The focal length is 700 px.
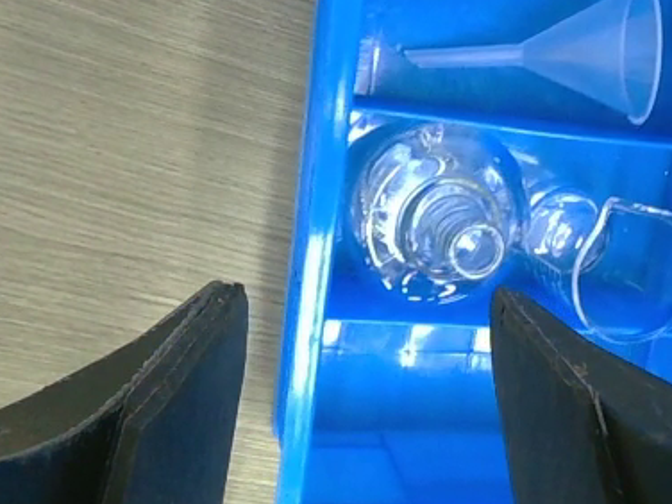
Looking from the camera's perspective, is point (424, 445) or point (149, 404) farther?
point (424, 445)

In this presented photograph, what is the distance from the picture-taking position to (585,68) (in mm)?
292

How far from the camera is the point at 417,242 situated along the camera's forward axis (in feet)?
0.922

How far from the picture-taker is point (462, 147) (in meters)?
0.284

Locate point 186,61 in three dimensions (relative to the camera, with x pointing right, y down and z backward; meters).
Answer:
(-0.064, -0.082, -0.302)

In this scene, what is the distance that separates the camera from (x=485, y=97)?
12.34 inches

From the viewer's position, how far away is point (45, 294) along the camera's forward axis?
1.055 feet

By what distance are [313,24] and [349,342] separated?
14.8cm

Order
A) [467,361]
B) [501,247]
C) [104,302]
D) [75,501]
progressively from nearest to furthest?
[75,501]
[501,247]
[104,302]
[467,361]

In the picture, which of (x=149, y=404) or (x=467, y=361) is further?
(x=467, y=361)

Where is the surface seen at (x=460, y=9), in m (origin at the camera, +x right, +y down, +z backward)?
(0.055, -0.108, -0.304)

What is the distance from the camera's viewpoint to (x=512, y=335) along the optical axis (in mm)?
123

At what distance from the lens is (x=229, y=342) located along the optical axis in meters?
0.134

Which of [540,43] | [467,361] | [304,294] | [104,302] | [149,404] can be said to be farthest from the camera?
[467,361]

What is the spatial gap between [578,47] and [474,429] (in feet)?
0.632

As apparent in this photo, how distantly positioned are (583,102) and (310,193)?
0.504 ft

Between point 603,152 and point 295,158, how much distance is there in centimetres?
14.6

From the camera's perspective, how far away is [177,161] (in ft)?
1.027

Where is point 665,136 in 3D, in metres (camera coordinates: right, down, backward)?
(0.159, -0.055, -0.325)

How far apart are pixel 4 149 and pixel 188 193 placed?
78mm

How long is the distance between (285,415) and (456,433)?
12.3 cm

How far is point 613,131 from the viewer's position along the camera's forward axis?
11.59 inches

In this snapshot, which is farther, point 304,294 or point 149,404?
point 304,294
